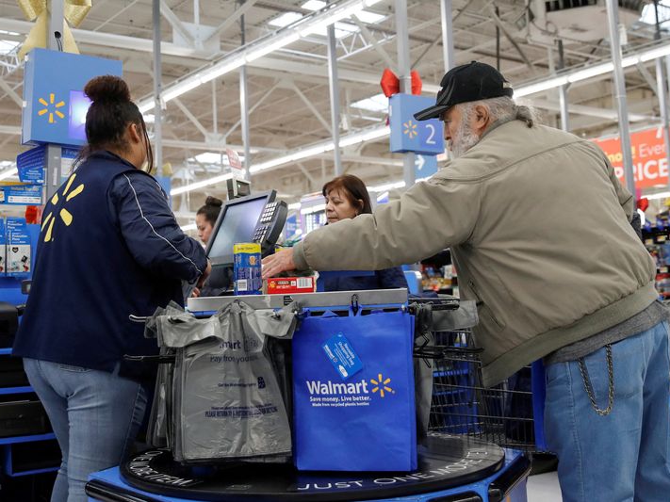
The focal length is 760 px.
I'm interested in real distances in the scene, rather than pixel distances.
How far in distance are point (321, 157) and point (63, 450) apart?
59.8 feet

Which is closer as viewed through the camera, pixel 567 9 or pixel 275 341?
pixel 275 341

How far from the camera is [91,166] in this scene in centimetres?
232

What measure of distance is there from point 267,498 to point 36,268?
3.58 feet

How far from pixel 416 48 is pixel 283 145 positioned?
8.04 meters

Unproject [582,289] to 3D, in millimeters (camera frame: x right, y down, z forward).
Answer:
(630, 98, 1923)

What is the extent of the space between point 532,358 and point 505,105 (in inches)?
28.3

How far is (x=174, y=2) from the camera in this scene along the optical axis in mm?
12832

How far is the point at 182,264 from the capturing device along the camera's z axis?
7.23 ft

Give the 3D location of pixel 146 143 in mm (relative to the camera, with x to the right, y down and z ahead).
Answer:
(-609, -347, 2467)

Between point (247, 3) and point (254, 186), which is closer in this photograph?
point (247, 3)

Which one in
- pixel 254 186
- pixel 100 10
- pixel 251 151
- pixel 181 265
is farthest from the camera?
pixel 254 186

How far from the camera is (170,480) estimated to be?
75.2 inches

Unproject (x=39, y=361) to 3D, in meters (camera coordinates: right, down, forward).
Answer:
(-0.85, 0.32, 2.20)

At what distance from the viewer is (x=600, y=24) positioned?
31.8 feet

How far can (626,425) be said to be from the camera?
1914 mm

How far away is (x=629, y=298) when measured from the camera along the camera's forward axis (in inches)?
77.3

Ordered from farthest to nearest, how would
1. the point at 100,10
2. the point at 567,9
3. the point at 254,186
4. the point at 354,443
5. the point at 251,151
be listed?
1. the point at 254,186
2. the point at 251,151
3. the point at 100,10
4. the point at 567,9
5. the point at 354,443

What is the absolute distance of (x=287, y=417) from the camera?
189cm

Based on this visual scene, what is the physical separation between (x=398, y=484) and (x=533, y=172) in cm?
87

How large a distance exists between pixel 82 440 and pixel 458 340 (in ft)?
3.67

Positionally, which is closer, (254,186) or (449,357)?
(449,357)

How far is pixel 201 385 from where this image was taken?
73.0 inches
